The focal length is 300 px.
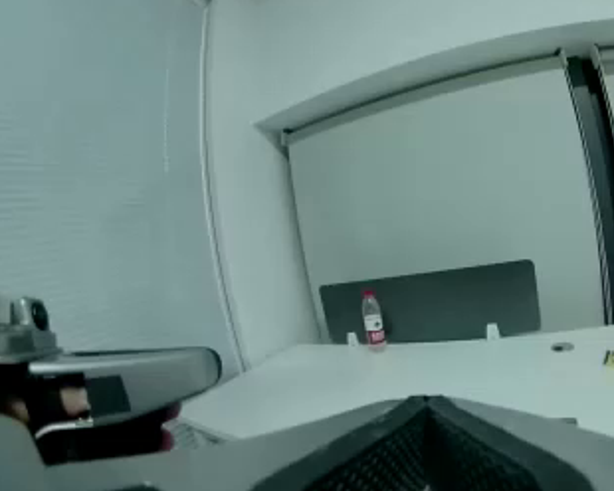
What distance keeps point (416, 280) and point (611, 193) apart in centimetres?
81.7

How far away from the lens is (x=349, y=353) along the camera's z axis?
1069mm

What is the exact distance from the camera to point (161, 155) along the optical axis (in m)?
1.12

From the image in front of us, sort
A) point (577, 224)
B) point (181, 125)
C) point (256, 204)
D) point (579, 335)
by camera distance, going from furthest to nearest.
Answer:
point (256, 204) > point (181, 125) > point (577, 224) > point (579, 335)

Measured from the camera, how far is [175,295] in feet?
3.58

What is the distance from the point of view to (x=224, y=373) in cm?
114.8

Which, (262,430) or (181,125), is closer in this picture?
(262,430)

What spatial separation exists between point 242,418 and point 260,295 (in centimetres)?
57.5

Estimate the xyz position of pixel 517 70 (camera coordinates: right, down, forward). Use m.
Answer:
(0.720, -0.681, 0.817)

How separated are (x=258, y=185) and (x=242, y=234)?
0.24 m

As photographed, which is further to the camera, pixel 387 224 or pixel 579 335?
pixel 387 224

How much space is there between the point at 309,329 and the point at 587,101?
1.57 metres

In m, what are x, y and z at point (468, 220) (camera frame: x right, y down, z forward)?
(0.582, -0.097, 0.980)

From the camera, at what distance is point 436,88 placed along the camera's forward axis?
101.9 centimetres

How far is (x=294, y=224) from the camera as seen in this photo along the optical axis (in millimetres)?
1502

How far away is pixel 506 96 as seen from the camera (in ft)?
2.80

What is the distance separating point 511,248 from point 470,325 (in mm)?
336

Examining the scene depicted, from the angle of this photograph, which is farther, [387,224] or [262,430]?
[387,224]

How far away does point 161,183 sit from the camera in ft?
3.64

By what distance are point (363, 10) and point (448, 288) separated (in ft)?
3.80

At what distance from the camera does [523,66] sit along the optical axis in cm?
80.1

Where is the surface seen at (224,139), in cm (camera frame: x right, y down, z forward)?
(-36.0, -43.7, 129.3)

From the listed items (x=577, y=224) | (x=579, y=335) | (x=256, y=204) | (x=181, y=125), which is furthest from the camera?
(x=256, y=204)
